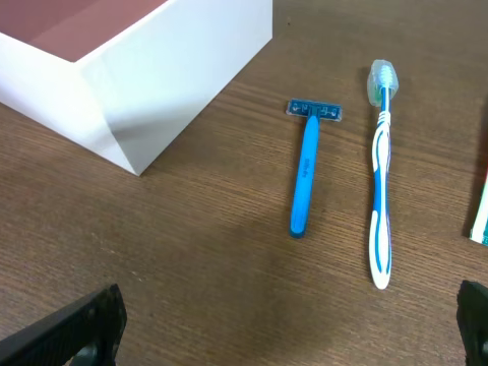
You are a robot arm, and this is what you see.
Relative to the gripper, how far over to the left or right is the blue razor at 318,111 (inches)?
It comes to 1.1 inches right.

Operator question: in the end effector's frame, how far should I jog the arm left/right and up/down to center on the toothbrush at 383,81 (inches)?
Shift 3.1 inches right and 1.4 inches up.

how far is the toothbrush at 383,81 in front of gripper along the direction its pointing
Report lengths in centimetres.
20.0 centimetres ahead.

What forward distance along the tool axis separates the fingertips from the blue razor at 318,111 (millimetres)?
189 millimetres along the approach axis.

